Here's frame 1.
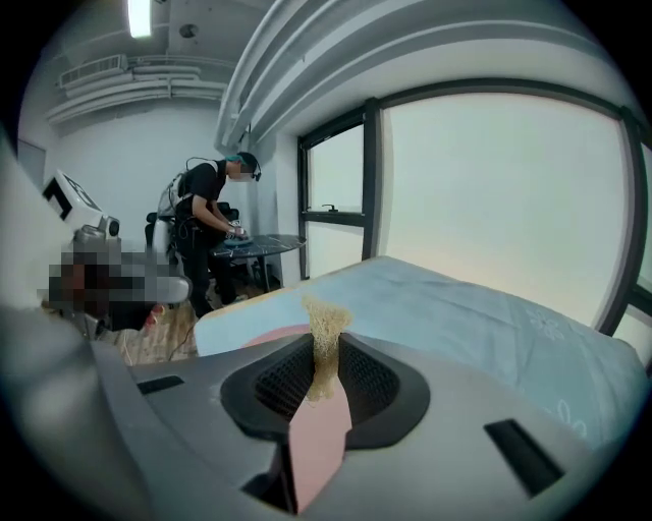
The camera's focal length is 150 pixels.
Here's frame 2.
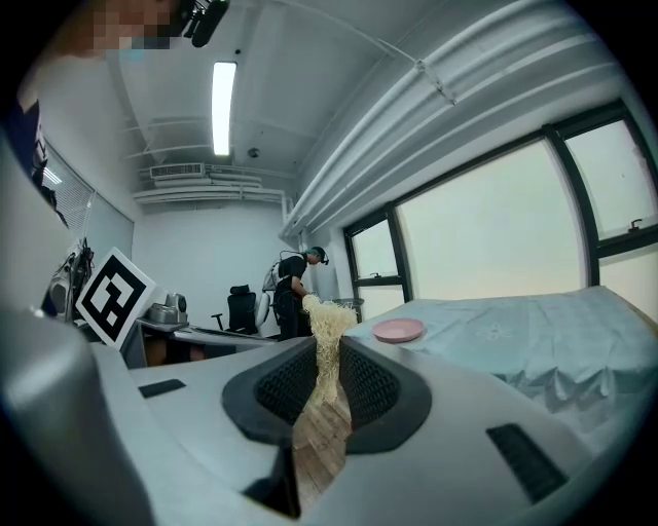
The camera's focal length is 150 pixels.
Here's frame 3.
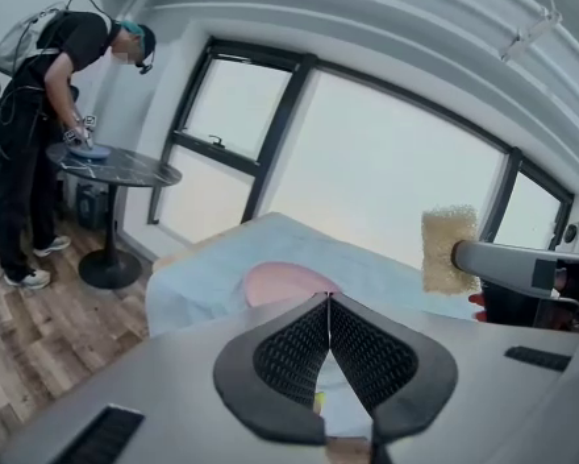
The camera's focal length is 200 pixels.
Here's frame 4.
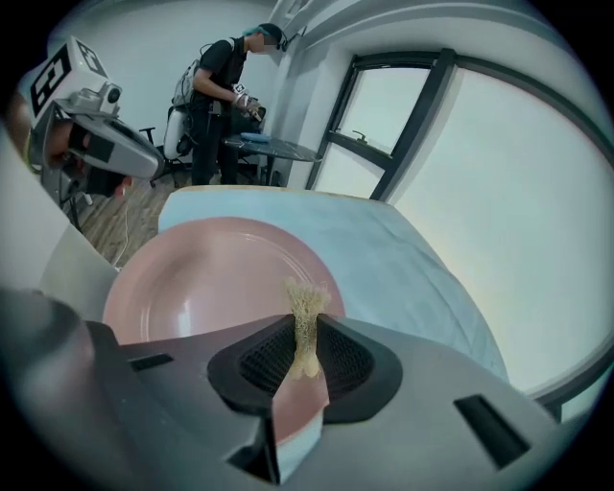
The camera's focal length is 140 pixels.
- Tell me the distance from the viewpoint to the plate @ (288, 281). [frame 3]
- Approximately 51.6 cm
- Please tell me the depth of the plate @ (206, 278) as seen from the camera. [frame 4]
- Approximately 15.6 cm
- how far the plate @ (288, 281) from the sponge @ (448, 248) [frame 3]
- Approximately 41.9 cm
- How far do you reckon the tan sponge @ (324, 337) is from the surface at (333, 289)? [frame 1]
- Approximately 35.0 cm
